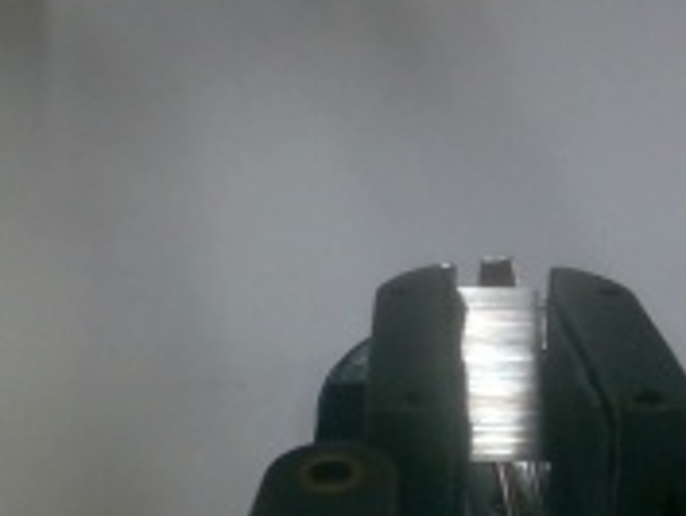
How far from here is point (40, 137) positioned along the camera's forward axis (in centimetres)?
21.4

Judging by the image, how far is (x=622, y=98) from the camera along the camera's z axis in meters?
0.202

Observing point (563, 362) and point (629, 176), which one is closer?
point (563, 362)

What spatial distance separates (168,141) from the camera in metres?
0.209

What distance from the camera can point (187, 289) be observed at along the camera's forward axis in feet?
0.603

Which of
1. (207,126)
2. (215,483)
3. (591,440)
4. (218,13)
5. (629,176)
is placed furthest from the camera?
(218,13)

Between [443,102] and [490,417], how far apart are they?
12.8cm

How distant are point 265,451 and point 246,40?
0.378ft

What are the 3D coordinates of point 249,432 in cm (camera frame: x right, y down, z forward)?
(-1.8, 3.4, 16.3)

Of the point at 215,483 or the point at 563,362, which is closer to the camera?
the point at 563,362

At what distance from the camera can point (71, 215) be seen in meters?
0.199

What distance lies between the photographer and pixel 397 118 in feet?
0.674

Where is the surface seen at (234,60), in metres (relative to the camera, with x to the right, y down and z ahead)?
(-0.027, -0.051, 0.223)

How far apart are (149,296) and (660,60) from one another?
0.447ft

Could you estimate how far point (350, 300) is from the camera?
0.583ft

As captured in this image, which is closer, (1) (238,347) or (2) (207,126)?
(1) (238,347)

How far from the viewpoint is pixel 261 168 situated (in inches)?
7.91

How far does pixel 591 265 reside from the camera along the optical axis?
0.577 ft

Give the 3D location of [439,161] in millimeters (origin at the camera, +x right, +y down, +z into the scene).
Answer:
(23, -23, 197)

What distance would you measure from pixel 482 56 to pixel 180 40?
80mm

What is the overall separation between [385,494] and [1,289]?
146mm

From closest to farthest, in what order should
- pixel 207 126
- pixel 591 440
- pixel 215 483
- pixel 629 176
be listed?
1. pixel 591 440
2. pixel 215 483
3. pixel 629 176
4. pixel 207 126
